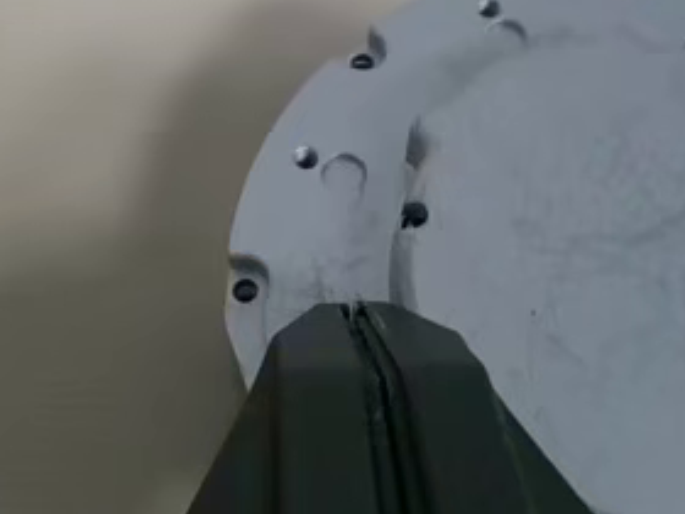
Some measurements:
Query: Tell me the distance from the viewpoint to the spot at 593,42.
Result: 124 mm
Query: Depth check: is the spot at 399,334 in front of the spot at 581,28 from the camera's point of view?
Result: yes
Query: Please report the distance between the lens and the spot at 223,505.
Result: 68 mm
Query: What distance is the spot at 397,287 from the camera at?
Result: 105 mm
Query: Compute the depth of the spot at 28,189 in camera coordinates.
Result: 125 mm
